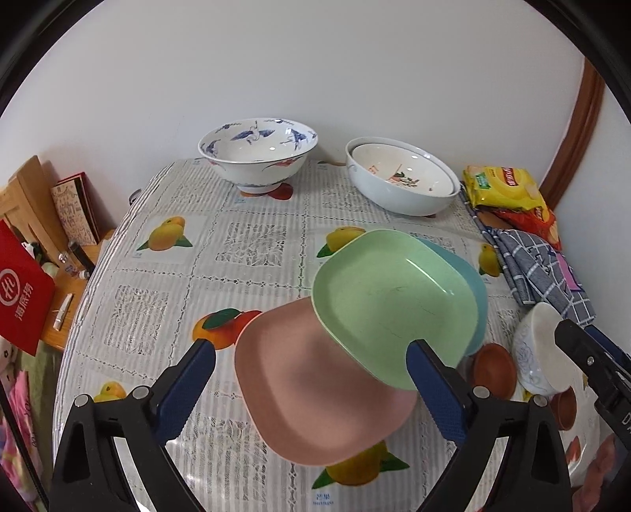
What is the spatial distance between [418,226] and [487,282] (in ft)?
0.457

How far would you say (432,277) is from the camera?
0.736ft

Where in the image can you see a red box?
[21, 291]

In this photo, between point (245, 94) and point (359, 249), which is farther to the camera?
point (245, 94)

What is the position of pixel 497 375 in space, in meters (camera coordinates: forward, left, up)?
(0.196, -0.210, -0.114)

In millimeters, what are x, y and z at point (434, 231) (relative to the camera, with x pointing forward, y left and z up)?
(334, -187, 66)

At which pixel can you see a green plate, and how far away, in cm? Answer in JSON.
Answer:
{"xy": [394, 299], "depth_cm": 22.4}

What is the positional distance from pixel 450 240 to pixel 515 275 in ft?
0.415

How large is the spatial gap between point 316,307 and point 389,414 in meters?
0.114

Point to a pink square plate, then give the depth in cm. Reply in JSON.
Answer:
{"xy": [315, 398], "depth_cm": 19.2}

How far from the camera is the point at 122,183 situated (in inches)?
17.40

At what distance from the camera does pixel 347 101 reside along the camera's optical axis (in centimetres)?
35.7

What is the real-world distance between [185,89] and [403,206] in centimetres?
44.6

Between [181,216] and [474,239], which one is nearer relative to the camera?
[181,216]

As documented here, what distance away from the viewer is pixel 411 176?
40.4 cm

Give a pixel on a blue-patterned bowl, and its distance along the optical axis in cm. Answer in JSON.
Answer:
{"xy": [256, 154], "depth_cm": 38.9}

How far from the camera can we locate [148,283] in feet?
0.798

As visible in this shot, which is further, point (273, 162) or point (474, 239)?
point (474, 239)

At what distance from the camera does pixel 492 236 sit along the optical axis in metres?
0.341

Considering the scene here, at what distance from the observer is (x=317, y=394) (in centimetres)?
19.4

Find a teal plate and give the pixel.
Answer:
(475,291)

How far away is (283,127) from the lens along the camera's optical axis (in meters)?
0.369
